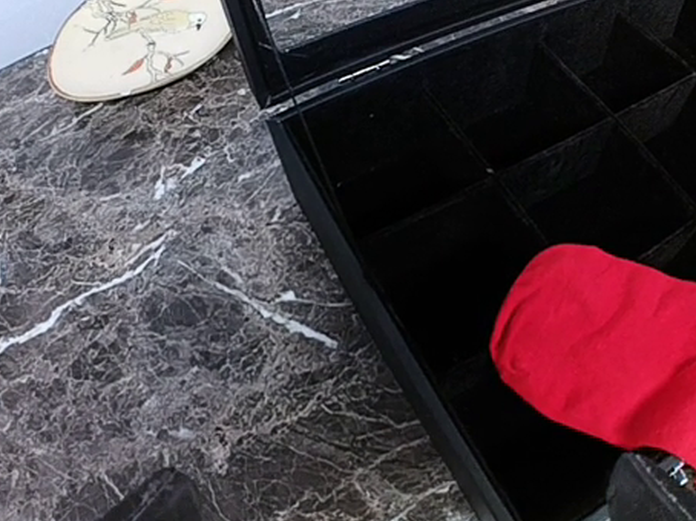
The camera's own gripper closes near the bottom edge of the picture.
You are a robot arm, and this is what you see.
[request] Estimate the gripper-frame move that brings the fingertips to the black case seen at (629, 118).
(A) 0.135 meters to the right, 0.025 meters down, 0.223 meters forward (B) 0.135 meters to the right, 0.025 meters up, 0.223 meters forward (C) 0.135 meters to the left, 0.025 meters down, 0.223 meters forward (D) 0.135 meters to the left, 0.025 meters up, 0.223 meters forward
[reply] B
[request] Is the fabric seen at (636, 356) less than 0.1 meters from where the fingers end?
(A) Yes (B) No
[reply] B
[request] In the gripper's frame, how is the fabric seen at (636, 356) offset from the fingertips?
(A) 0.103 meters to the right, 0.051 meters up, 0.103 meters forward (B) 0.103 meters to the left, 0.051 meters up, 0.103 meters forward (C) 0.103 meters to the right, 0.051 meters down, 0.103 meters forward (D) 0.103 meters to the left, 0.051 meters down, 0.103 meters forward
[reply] C
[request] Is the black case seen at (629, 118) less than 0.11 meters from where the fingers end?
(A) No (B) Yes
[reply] A
